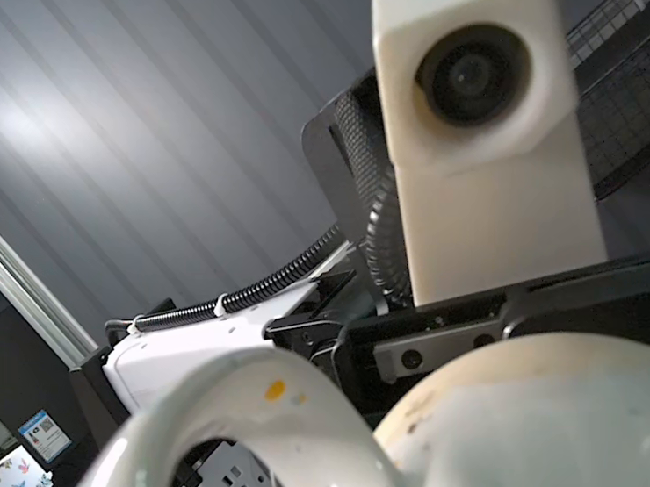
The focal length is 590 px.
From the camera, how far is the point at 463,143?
0.432 feet

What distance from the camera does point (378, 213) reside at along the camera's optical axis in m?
0.233

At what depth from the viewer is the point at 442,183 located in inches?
5.53

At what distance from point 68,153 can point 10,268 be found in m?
0.171

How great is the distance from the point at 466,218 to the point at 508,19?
0.145ft

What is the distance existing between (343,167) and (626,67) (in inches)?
19.32

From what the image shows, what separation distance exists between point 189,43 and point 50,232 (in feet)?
0.983

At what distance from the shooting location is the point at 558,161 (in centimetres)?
13.9

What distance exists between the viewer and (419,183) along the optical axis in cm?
14.1

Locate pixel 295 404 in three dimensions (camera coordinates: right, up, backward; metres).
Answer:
(-0.004, -0.022, -0.082)

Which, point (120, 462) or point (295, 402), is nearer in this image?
point (120, 462)

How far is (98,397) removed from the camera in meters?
0.412

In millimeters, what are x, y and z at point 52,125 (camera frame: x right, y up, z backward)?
(-343, 134, -774)

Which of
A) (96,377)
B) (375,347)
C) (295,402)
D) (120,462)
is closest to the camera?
(120,462)

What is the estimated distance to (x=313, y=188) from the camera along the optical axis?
722mm

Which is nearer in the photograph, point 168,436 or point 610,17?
point 168,436

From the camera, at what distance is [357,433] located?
0.086m

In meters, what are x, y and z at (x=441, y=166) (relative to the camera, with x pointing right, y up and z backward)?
(0.026, 0.015, -0.134)

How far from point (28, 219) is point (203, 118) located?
28.1cm

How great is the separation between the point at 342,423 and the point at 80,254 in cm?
78.5

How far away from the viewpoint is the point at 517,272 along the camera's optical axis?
0.485ft

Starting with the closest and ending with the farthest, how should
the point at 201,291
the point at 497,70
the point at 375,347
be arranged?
the point at 497,70 → the point at 375,347 → the point at 201,291

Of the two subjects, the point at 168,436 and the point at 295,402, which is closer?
the point at 168,436
